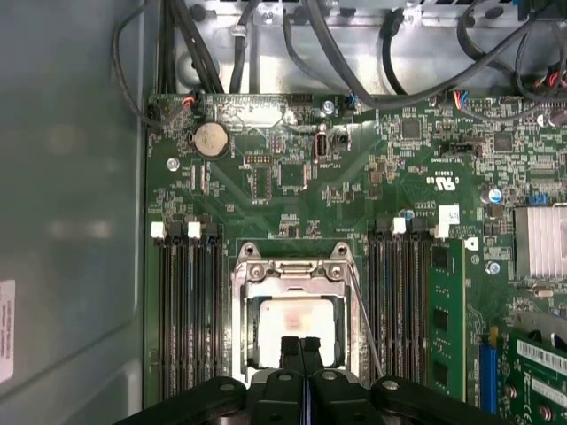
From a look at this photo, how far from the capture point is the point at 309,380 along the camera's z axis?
11.6cm

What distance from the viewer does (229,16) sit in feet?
0.770

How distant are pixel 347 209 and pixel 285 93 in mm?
81

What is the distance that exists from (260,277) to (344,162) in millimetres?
86

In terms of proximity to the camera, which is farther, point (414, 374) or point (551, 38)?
point (551, 38)

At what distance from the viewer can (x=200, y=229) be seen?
19.6 centimetres

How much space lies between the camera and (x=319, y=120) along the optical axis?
8.52 inches

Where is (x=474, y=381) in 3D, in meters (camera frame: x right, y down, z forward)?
(0.117, 0.100, 0.210)

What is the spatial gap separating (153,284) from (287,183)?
10.0 centimetres

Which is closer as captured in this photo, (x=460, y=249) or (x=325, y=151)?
(x=460, y=249)

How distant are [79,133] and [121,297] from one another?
88mm

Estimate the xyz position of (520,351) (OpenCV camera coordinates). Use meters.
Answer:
(0.125, 0.071, 0.181)

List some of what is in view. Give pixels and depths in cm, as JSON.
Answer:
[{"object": "lever", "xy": [366, 320], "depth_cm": 20.9}, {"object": "cpu", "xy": [297, 319], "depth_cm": 20.2}, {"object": "cover", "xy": [292, 274], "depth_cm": 20.5}]

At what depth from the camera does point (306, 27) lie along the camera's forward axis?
0.763 ft

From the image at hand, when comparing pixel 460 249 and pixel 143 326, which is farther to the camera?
pixel 143 326

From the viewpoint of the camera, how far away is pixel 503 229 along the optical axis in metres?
0.214

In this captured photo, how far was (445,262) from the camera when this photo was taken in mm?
191

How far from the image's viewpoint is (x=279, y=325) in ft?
0.661
